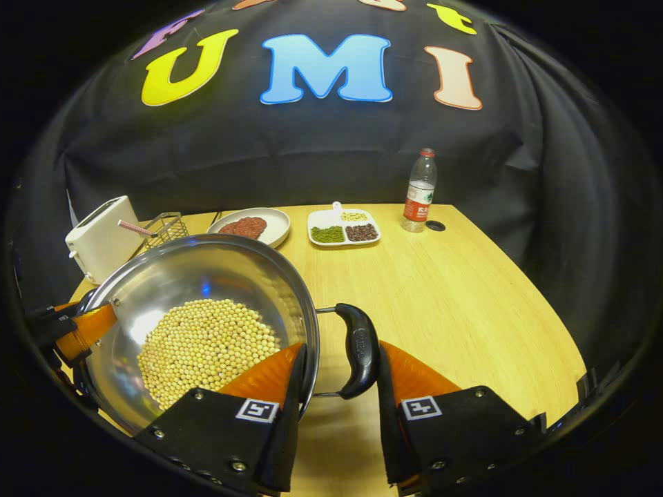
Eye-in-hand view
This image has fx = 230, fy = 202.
[request] From this vantage point, how far off is the point at 389,419?
(A) 11.5cm
(B) 3.0cm
(C) 22.6cm
(D) 5.9cm
[reply] D
[request] From this vantage point, how far off is the point at 238,299?
(A) 2.6cm
(B) 22.8cm
(C) 5.3cm
(D) 11.0cm
[reply] B
[request] From this vantage point, how far off is the point at 218,275?
(A) 23.5cm
(B) 14.2cm
[reply] A
[request] From this vantage point, how far off is the point at 516,290?
(A) 33.5cm
(B) 61.2cm
[reply] A
[request] From this vantage point, how far off is the point at 304,272?
(A) 17.2cm
(B) 11.1cm
(C) 41.0cm
(D) 26.5cm
[reply] C
[request] From this vantage point, how far off is the point at 332,165?
(A) 85.2cm
(B) 58.6cm
[reply] B
[request] Check whether the distance from the camera to the point at 464,177 exceeds 46cm.
(A) No
(B) Yes
[reply] B
[request] If you stretched a string from the point at 332,165 straight to the point at 389,419, how long would it be?
(A) 62.8cm
(B) 129.4cm
[reply] A
